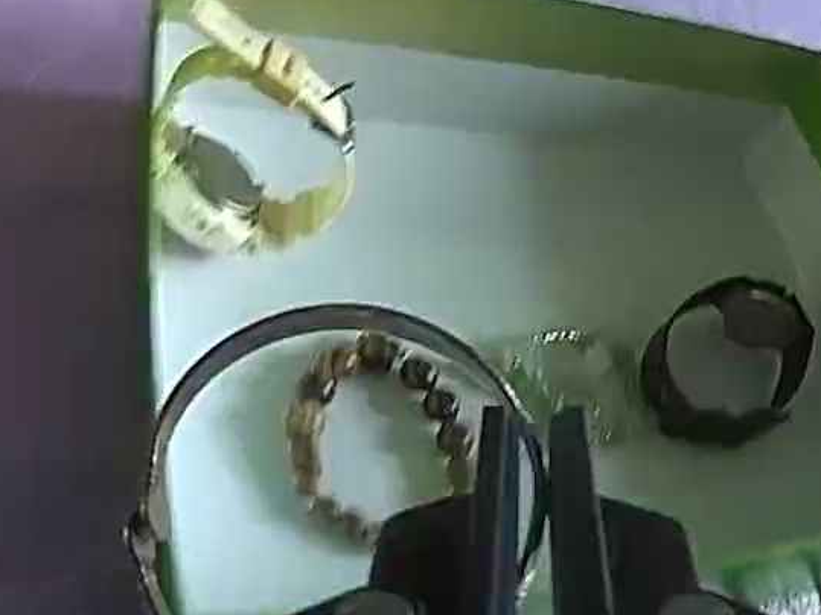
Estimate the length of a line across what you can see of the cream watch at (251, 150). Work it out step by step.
Actual size: about 6.5 cm
Edges: (216, 252), (290, 44)
Apparent size = sqrt((290 - 216)^2 + (252 - 44)^2) = 221 px
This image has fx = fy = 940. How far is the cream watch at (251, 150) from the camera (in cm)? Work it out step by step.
Distance = focal length * actual size / apparent size = 940 * 6.5 / 221 = 27.6 cm
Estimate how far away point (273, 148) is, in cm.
31.7
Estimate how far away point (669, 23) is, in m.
0.35
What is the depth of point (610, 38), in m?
0.35
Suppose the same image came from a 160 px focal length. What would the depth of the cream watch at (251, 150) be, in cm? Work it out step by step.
Distance = focal length * actual size / apparent size = 160 * 6.5 / 221 = 4.7 cm
